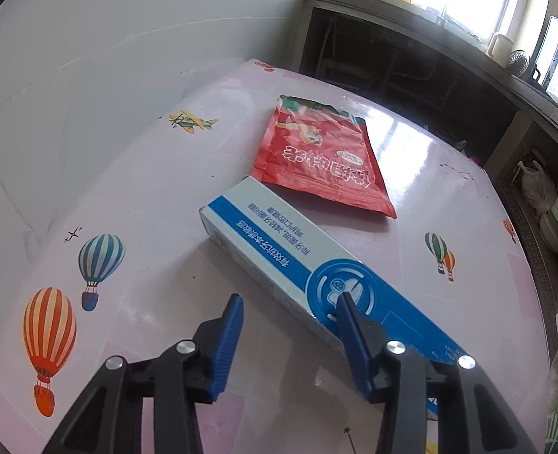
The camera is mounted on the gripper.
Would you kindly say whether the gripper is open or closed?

It is open.

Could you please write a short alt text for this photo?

A blue-and-white box and a red packet lie on a light tabletop decorated with hot-air balloons.

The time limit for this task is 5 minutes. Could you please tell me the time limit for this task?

The time limit for this task is 5 minutes.

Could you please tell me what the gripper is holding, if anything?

The gripper is not holding anything.

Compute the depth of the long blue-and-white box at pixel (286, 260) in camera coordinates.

The camera is 0.135 metres from the long blue-and-white box at pixel (286, 260).

